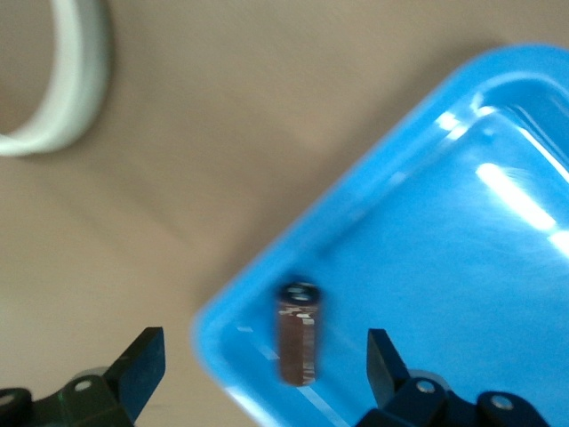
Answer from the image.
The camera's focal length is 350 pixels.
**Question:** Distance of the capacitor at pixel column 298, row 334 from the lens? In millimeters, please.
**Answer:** 198 millimetres

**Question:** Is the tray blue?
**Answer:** Yes, it is blue.

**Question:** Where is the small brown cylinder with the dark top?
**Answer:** It is in the blue tray, near the tray's corner.

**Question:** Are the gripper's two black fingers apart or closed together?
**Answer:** The two fingers are apart, with a gap between them.

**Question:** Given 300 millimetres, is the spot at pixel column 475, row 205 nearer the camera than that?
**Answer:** yep

